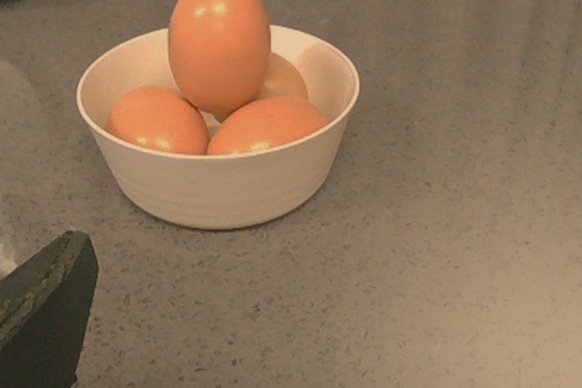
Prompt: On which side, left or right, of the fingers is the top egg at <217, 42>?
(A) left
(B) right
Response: (A)

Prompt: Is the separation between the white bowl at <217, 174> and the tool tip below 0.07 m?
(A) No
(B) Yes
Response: (A)

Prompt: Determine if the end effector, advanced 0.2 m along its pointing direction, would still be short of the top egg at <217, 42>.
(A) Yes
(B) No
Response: (B)

